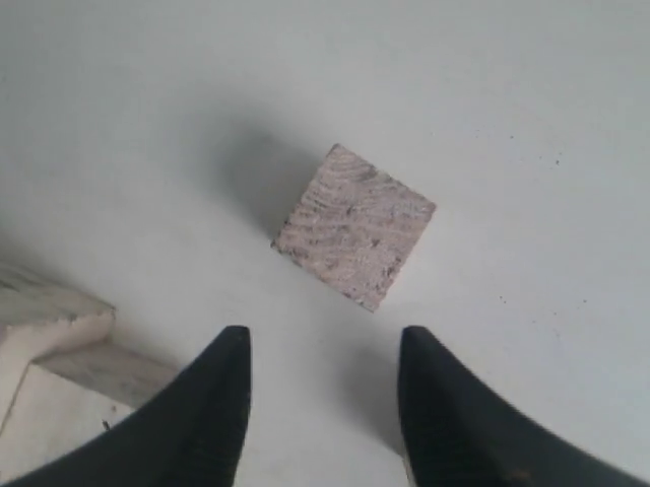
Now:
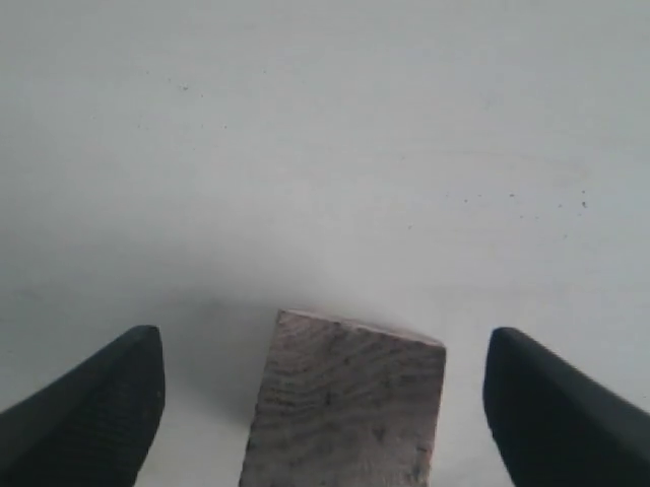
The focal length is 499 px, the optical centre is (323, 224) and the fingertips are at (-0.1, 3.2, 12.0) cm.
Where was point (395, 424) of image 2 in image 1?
[387, 240]
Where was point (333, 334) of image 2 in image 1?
[367, 171]
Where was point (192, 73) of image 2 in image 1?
out of view
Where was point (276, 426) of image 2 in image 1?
[309, 216]
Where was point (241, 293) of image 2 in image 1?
[287, 138]
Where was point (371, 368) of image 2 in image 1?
[384, 201]
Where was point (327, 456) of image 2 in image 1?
[336, 244]
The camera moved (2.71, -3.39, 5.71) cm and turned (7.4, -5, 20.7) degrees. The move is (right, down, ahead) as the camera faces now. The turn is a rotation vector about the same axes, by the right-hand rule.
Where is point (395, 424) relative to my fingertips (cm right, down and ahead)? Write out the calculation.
Same point in image 1: (387, 240)
Lens distortion: small
Without the rotation = (387, 240) rotated by (-7.4, 5, -20.7) degrees = (445, 272)
Disparity in y = 272 - 424 = -152 px
Pixels from centre = 272 - 224 = 48 px
Depth = (focal length * move down - pixels from centre * move ahead) / disparity = (499 * (-3.39) - 48 * 5.71) / (-152) = (-1691.61 - 274.08) / (-152) = -1965.69 / (-152) = 12.9 cm
Right of the camera = (x - centre x) * depth / focal length = (395 - 323) * 12.9 / 499 = 1.9 cm
Down from the camera = (y - centre y) * depth / focal length = (424 - 224) * 12.9 / 499 = 5.2 cm
Offset = (right, down, depth) - fingertips = (1.9, 5.2, 12.9) - (-0.1, 3.2, 12.0) = (2.0, 2.0, 0.9) cm
Between the fingers? no
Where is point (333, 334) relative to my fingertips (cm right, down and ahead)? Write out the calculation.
Same point in image 1: (367, 171)
Lens distortion: small
Without the rotation = (367, 171) rotated by (-7.4, 5, -20.7) degrees = (400, 214)
Disparity in y = 214 - 334 = -120 px
Pixels from centre = 214 - 224 = -10 px
Depth = (focal length * move down - pixels from centre * move ahead) / disparity = (499 * (-3.39) - (-10) * 5.71) / (-120) = (-1691.61 - (-57.1)) / (-120) = -1634.51 / (-120) = 13.6 cm
Right of the camera = (x - centre x) * depth / focal length = (333 - 323) * 13.6 / 499 = 0.3 cm
Down from the camera = (y - centre y) * depth / focal length = (334 - 224) * 13.6 / 499 = 3.0 cm
Offset = (right, down, depth) - fingertips = (0.3, 3.0, 13.6) - (-0.1, 3.2, 12.0) = (0.4, -0.2, 1.6) cm
Between the fingers? no
